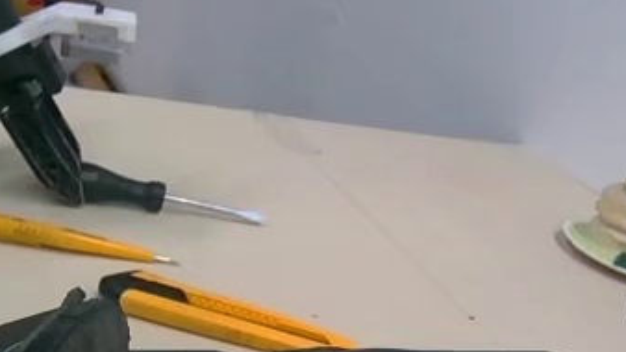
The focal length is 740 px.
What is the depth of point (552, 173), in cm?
89.4
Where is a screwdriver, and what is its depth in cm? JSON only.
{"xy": [106, 186], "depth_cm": 48.3}
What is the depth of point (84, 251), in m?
0.429
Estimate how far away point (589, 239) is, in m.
0.684
